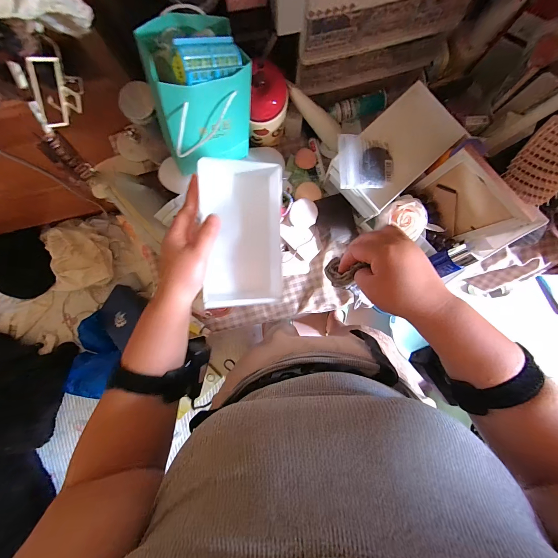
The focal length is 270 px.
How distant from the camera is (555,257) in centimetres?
51.2

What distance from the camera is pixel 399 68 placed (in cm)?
43.9

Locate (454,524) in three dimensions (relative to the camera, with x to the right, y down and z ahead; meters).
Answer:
(0.100, 0.139, 0.150)

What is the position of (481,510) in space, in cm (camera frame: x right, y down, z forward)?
(12.1, 13.9, 15.9)

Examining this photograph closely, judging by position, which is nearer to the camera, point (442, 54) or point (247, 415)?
point (247, 415)

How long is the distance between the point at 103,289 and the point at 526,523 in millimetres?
955

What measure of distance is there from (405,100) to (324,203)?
0.616 ft

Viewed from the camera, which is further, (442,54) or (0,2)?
(442,54)

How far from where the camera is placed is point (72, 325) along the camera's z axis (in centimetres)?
84.9

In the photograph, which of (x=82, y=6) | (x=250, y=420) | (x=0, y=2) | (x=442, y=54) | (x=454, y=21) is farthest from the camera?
(x=442, y=54)

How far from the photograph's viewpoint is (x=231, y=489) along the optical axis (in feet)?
0.579

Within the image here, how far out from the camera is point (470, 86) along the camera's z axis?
1.537 feet

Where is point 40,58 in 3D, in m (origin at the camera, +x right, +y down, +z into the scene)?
(-0.262, -0.241, 0.296)

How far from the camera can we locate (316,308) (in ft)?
1.734

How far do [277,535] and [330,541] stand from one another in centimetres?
2.9

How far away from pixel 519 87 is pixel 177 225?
51.3 centimetres

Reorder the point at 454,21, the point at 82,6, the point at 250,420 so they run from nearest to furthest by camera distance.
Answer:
the point at 250,420 < the point at 82,6 < the point at 454,21

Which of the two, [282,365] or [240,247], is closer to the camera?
[282,365]

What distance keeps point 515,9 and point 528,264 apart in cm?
41.1

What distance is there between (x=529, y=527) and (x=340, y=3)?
49.9cm

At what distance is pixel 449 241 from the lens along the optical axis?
1.563 ft

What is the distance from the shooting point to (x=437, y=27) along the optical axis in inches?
14.91

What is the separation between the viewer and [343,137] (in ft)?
1.261
